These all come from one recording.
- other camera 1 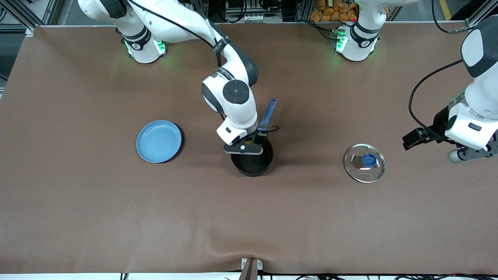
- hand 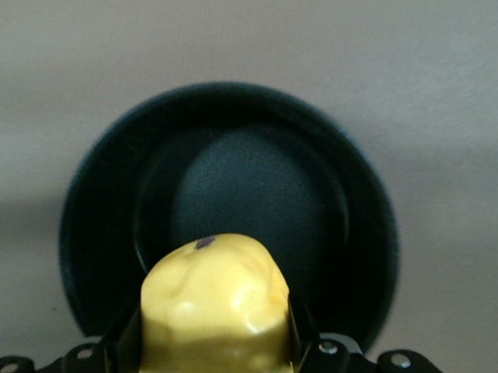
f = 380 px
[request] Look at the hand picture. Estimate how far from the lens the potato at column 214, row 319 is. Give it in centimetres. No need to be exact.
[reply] 14
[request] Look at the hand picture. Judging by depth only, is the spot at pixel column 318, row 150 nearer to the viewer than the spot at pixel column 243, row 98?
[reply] No.
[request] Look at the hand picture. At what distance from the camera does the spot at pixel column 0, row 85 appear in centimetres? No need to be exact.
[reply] 28
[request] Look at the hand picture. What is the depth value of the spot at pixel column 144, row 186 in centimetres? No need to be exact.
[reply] 27
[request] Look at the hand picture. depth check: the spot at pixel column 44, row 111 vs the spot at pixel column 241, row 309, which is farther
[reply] spot at pixel column 44, row 111
